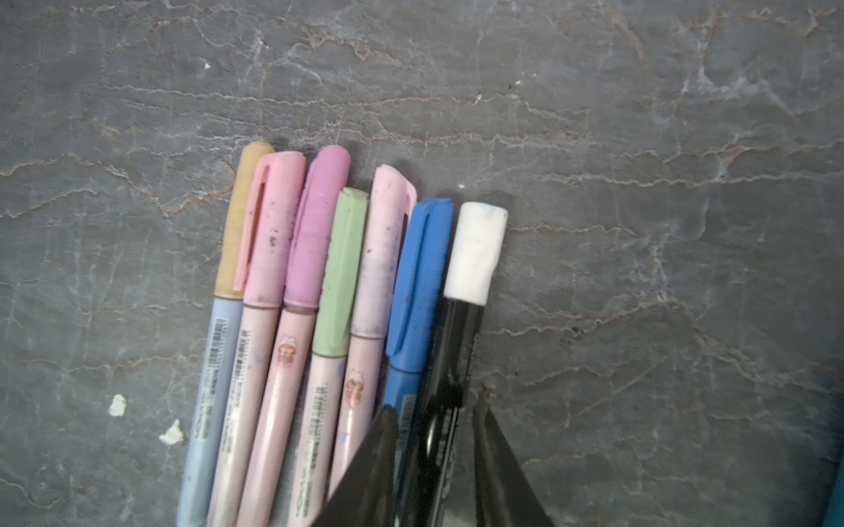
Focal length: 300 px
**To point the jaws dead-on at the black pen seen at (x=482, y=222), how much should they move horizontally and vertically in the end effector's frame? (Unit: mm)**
Shift 17 mm to the right and 53 mm up.

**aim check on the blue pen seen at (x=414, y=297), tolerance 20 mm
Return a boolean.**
False

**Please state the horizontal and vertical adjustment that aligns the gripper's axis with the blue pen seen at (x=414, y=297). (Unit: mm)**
Aligning the claw with the blue pen seen at (x=414, y=297) in the end effector's frame takes 6 mm to the left and 32 mm up.

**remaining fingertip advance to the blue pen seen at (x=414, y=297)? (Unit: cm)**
Something like 2.1 cm.

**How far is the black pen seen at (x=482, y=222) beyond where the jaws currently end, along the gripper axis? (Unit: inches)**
About 1.2 in.

